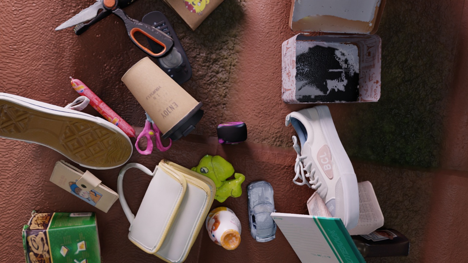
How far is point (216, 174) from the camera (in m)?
0.632
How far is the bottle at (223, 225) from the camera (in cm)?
61.8
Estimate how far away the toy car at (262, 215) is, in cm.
66.9
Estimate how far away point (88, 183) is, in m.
0.570
